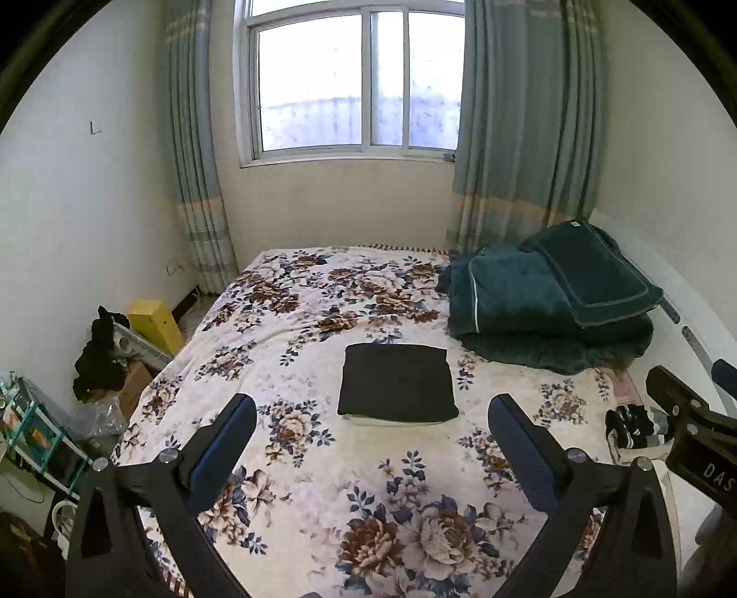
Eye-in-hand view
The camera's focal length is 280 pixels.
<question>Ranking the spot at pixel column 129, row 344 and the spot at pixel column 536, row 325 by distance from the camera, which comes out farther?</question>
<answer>spot at pixel column 129, row 344</answer>
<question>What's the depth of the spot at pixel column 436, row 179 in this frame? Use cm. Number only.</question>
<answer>144.0</answer>
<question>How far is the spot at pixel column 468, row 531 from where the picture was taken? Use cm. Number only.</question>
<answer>47.0</answer>
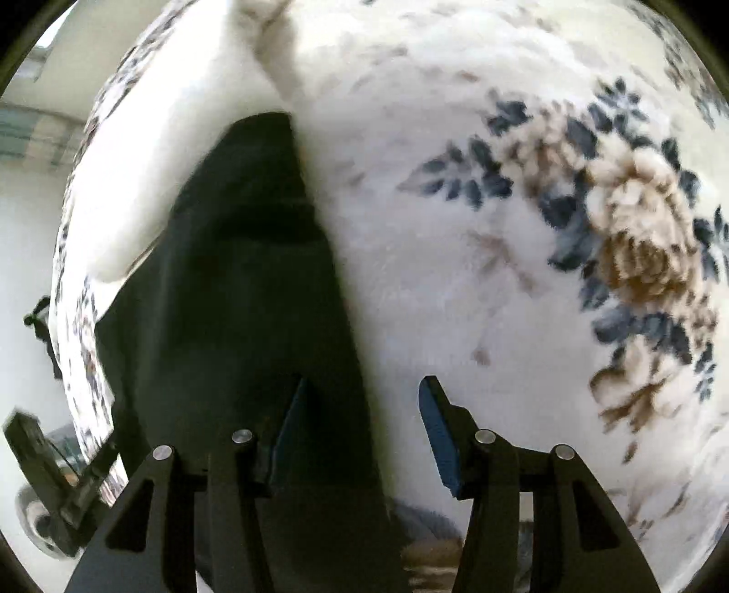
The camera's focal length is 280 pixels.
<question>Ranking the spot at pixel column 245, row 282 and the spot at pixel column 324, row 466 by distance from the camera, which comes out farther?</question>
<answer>spot at pixel column 245, row 282</answer>
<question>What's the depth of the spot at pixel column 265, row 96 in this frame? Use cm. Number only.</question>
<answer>16.9</answer>
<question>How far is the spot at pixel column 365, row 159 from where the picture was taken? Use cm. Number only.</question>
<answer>15.1</answer>
